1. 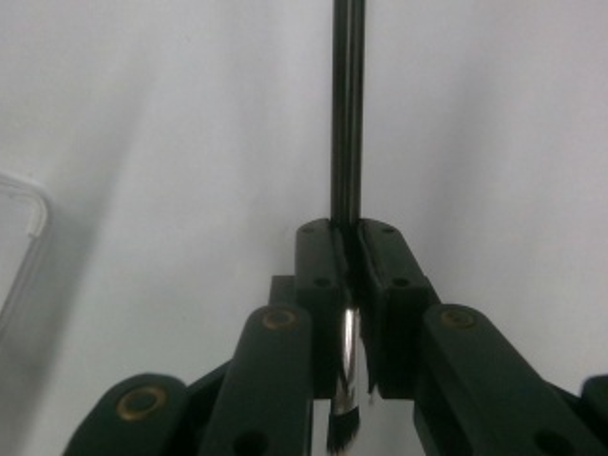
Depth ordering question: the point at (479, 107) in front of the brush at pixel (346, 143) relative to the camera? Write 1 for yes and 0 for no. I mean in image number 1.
0
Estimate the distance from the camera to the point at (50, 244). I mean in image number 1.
Approx. 121 millimetres.
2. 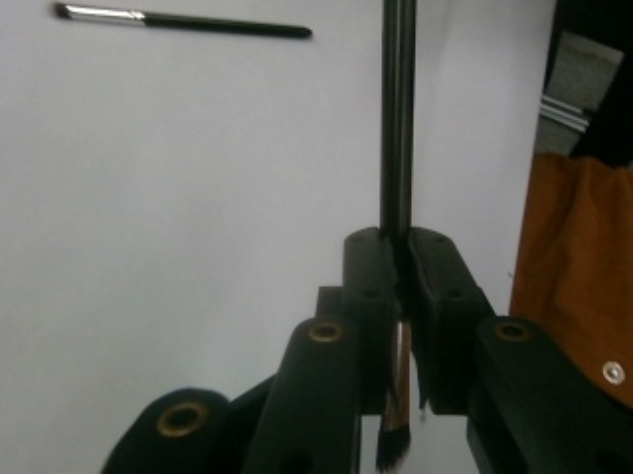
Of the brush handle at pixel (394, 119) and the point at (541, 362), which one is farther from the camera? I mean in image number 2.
The brush handle at pixel (394, 119).
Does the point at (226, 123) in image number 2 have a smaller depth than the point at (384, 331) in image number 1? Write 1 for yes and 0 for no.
0
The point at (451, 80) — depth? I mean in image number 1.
Approx. 136 millimetres.
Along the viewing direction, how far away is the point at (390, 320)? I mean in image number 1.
Approx. 74 millimetres.
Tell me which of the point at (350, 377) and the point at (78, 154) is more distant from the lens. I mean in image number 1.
The point at (78, 154).
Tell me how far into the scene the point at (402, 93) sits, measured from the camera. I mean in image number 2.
Approx. 81 millimetres.
